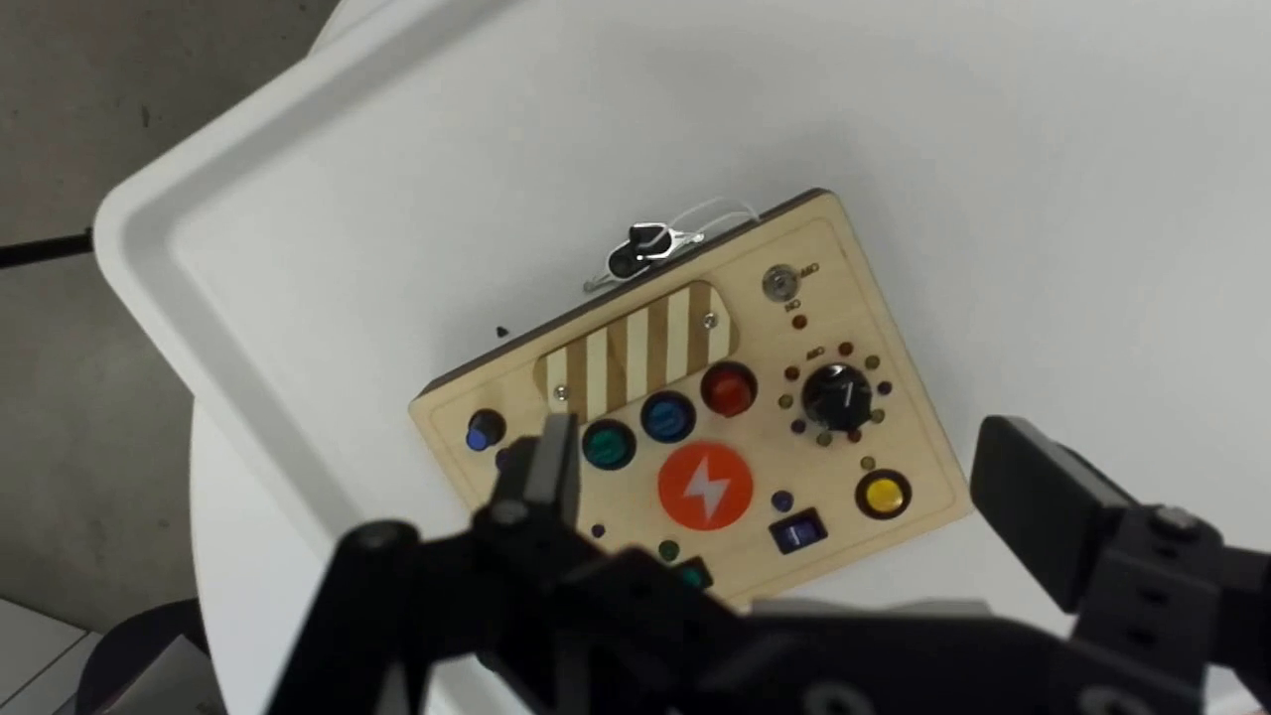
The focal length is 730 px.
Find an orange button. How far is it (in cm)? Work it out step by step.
Location: (703, 475)
Edges: (658, 486), (753, 486)
Size in the image = 753 - 658 = 95 px
True size ≈ 3.9 cm
Depth = focal length · true size / size in the image = 730 · 3.9 / 95 = 30.0 cm
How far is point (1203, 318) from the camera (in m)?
0.306
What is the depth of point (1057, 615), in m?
0.340
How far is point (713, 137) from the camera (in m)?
0.300
